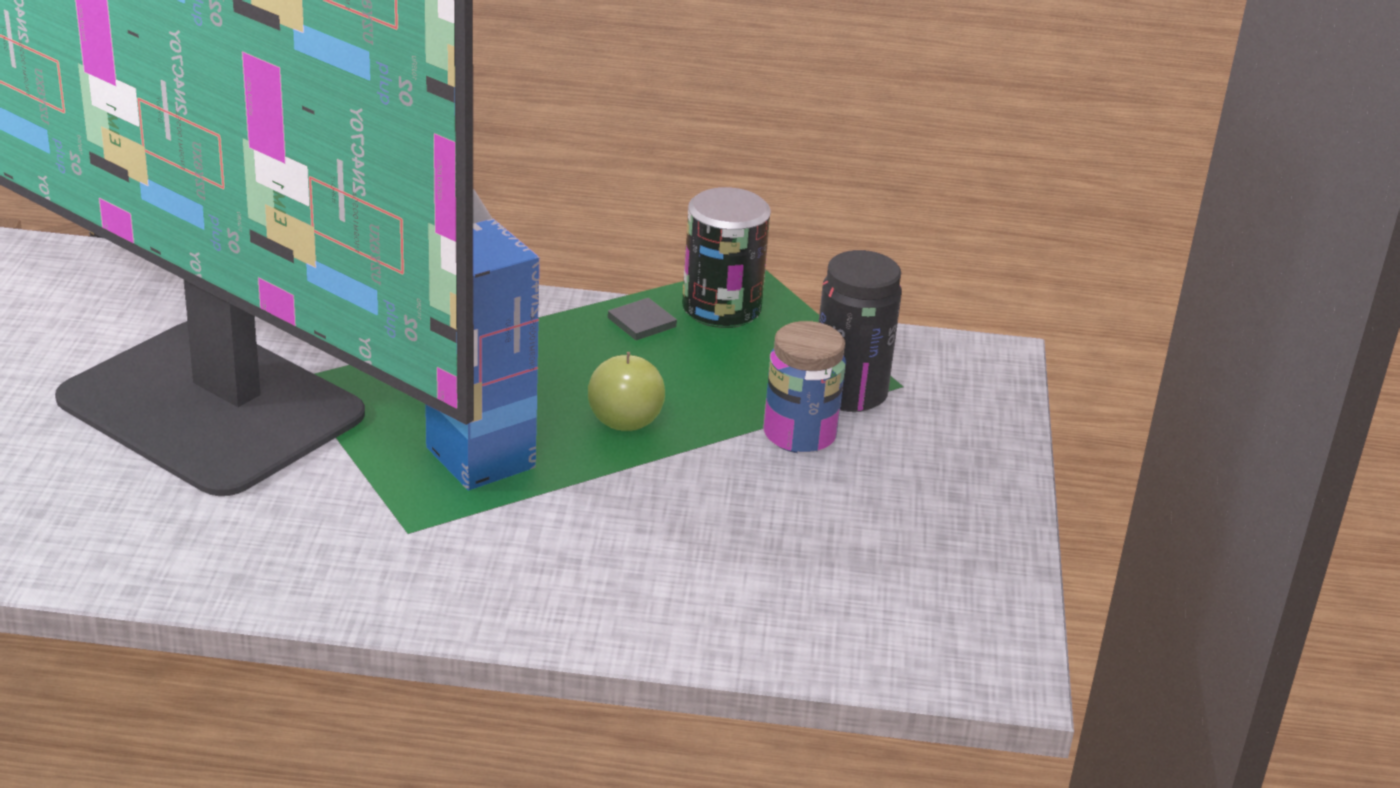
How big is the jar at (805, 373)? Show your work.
True size ≈ 10.9 cm
Edges: (796, 452), (812, 322)
Size in the image = sqrt((812 - 796)^2 + (452 - 322)^2) = 131 px
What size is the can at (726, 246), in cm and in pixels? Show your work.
True size ≈ 12.7 cm
Edges: (721, 327), (731, 188)
Size in the image = sqrt((731 - 721)^2 + (327 - 188)^2) = 139 px
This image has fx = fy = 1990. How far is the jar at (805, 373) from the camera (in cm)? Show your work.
Depth = focal length * true size / size in the image = 1990 * 10.9 / 131 = 165.6 cm
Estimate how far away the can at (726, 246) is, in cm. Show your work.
Depth = focal length * true size / size in the image = 1990 * 12.7 / 139 = 181.8 cm
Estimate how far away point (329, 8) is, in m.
1.35
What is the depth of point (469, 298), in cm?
139.9
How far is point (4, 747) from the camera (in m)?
2.56
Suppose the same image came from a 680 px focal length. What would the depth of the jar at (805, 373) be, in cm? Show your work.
Depth = focal length * true size / size in the image = 680 * 10.9 / 131 = 56.6 cm
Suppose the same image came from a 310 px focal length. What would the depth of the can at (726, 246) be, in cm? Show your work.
Depth = focal length * true size / size in the image = 310 * 12.7 / 139 = 28.3 cm
